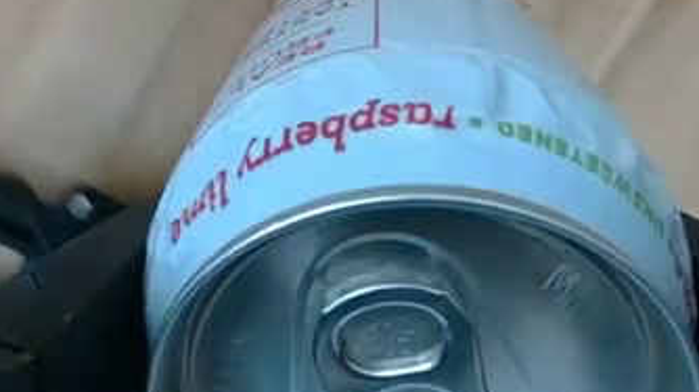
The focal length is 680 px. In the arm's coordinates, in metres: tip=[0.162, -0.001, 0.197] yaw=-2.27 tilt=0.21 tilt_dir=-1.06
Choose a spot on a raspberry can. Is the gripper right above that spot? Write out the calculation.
Raspberry can: pixel (425, 267)
Where the gripper would land: (397, 220)
Offset right in the picture: about -0.004 m
Offset up in the picture: about 0.007 m (as if seen from straight overhead; perspective puts the point's pixel below the landing spot)
Picture right, in the arm's axes = (cos(yaw), sin(yaw)) = (cos(-2.27), sin(-2.27)) = (-0.644, -0.765)
Picture up, in the arm's axes = (-sin(yaw), cos(yaw)) = (0.765, -0.644)
Move = offset right * picture right + offset up * picture up = -0.004 * (-0.644, -0.765) + 0.007 * (0.765, -0.644) = (0.008, -0.001) m
New position = tip + move = (0.162, -0.001) + (0.008, -0.001) = (0.170, -0.002) m
Distance to move = sqrt(0.008^2 + (-0.001)^2) = 0.008 m
Lined up (within 0.02 m)? 0.008 < 0.02, so yes
